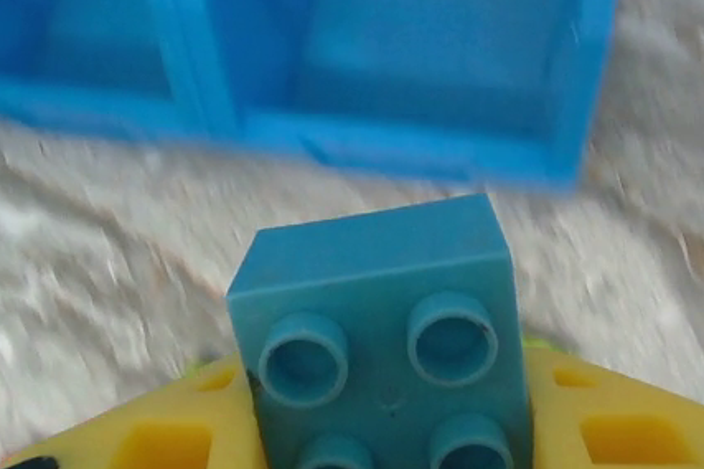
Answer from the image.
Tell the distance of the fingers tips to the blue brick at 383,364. I'd put it at 1.0 inches.
